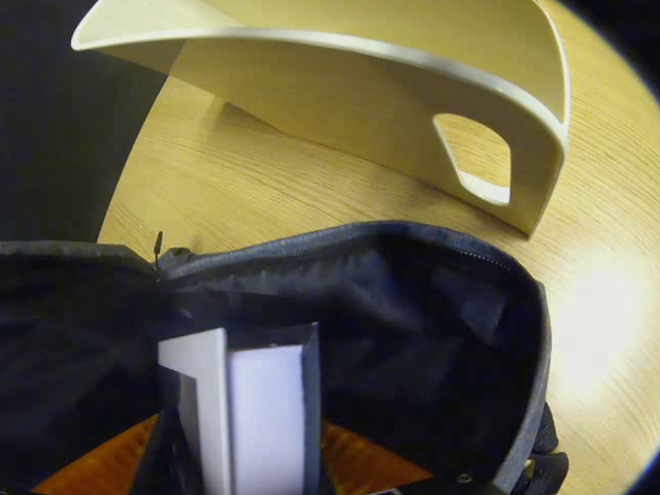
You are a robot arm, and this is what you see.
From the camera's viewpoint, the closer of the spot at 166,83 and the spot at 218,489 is the spot at 218,489.
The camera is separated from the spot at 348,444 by 8.9 cm.
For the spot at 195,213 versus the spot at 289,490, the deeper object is the spot at 195,213.
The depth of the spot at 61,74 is 26.8 cm.
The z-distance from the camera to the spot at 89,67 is 29.9 cm.
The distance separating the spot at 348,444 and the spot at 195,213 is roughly 27.1 cm.
